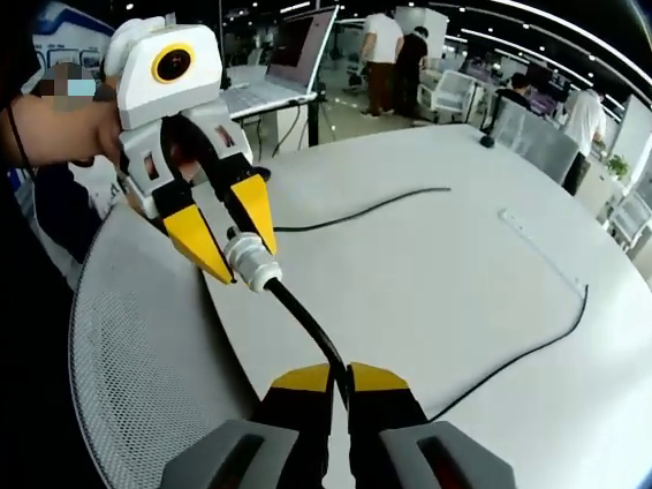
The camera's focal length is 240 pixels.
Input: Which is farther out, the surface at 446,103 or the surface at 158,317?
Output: The surface at 446,103
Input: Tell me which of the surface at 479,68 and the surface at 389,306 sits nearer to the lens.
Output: The surface at 389,306
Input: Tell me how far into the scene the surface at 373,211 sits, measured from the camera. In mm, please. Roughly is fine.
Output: 439 millimeters
